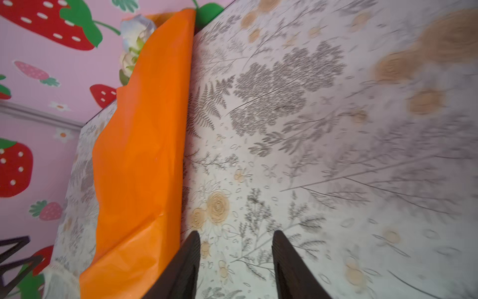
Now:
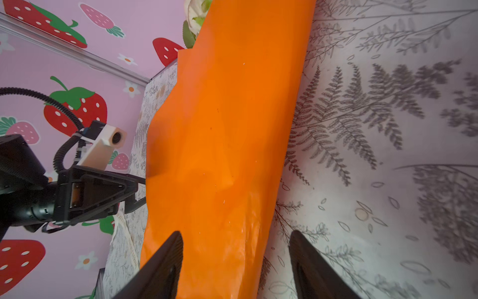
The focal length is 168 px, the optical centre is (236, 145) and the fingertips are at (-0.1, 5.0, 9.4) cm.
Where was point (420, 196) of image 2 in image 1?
[232, 122]
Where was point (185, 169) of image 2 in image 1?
[128, 158]
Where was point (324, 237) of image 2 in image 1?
[208, 156]
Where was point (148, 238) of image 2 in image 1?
[103, 217]
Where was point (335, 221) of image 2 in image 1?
[211, 147]
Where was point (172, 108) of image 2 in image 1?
[115, 125]
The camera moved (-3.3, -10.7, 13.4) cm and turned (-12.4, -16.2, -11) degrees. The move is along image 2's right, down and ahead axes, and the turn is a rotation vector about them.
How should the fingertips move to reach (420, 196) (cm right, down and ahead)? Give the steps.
Same point in image 1: (232, 122)
Lens distortion: small
With the camera's turn undone = (232, 122) rotated by (12.4, 16.2, 11) degrees = (290, 86)
Parallax in x = 290 - 420 = -130 px
Pixels from centre = 290 - 236 = 54 px
Depth = (focal length × move right - pixels from centre × move ahead) / parallax = (168 × (-3.3) - 54 × 13.4) / (-130) = (-554.4 - 723.6) / (-130) = -1278 / (-130) = 9.8 cm
Right of the camera ≈ 10.7 cm
Down from the camera ≈ 2.8 cm
From the fingertips = (right, down, depth) - fingertips = (10.7, 2.8, 9.8) - (-0.1, 5.0, 9.4) = (10.8, -2.2, 0.4) cm
Would the fingertips close on that exact spot? no
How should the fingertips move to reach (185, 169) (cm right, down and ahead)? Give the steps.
Same point in image 1: (128, 158)
Lens distortion: small
With the camera's turn undone = (128, 158) rotated by (12.4, 16.2, 11) degrees = (188, 108)
Parallax in y = 108 - 169 = -61 px
Pixels from centre = 108 - 145 = -37 px
Depth = (focal length × move down - pixels from centre × move ahead) / parallax = (168 × (-10.7) - (-37) × 13.4) / (-61) = (-1797.6 - (-495.8)) / (-61) = -1301.8 / (-61) = 21.3 cm
Right of the camera ≈ -6.4 cm
Down from the camera ≈ 2.8 cm
From the fingertips = (right, down, depth) - fingertips = (-6.4, 2.8, 21.3) - (-0.1, 5.0, 9.4) = (-6.3, -2.2, 11.9) cm
Would the fingertips close on that exact spot? no
